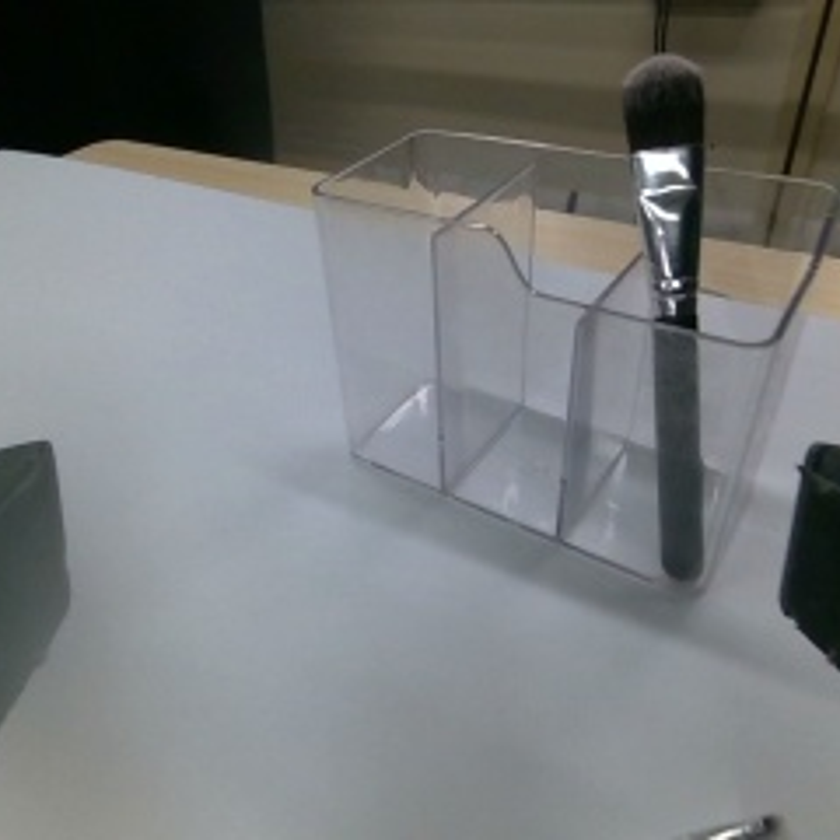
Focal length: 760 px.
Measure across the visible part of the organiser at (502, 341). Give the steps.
Actual size ≈ 11.2 cm
Opposite edges: (480, 506), (590, 155)
Size in pixels = √((590 − 480)² + (506 − 155)²) = 368 px
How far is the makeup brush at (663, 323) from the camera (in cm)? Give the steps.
Actual size ≈ 14.0 cm
Opposite edges: (663, 54), (663, 568)
Size in pixels = 568 − 54 = 514 px
Distance from the camera = focal length × actual size / size in pixels = 760 × 14.0 / 514 = 20.7 cm
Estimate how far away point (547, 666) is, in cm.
20.3
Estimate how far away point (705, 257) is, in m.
0.215
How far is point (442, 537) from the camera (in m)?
0.243
